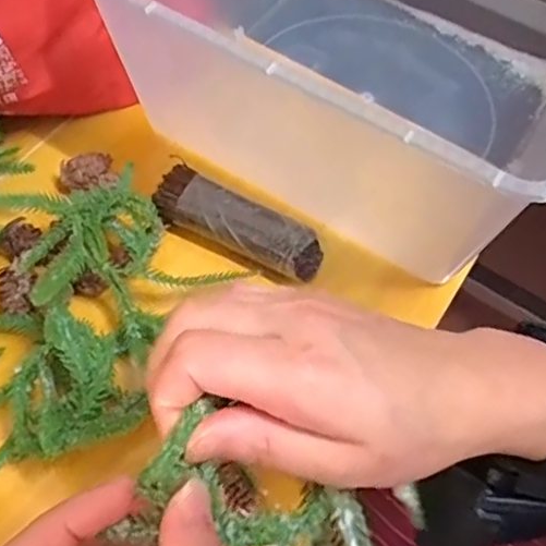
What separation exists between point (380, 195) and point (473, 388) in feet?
0.641

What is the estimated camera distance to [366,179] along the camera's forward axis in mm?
412

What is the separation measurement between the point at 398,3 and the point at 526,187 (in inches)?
13.37

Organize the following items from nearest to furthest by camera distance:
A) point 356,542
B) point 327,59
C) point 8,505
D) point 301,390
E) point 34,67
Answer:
point 301,390 < point 356,542 < point 8,505 < point 34,67 < point 327,59

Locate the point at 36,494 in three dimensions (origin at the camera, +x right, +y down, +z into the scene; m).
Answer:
(-0.124, 0.115, 0.366)

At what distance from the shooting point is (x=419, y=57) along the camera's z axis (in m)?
0.529

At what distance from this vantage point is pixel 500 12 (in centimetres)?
53.0

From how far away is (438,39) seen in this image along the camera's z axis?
0.542 metres

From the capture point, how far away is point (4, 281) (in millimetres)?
396

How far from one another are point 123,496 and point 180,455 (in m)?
0.021

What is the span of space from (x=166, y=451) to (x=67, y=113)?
0.323m

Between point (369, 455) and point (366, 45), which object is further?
point (366, 45)

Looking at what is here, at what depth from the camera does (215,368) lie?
0.213 meters

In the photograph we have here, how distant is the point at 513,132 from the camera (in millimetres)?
490

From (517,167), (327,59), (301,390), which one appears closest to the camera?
(301,390)

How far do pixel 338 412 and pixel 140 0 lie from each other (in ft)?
0.783

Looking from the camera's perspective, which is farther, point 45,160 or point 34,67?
point 45,160

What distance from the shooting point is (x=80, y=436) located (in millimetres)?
343

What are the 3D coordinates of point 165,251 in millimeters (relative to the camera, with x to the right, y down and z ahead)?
(-71, -15, 438)

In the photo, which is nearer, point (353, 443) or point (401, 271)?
point (353, 443)

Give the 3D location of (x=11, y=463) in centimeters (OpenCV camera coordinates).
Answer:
(-13.8, 10.0, 36.6)

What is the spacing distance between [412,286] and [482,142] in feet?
0.460

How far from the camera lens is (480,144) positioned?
48.2 centimetres
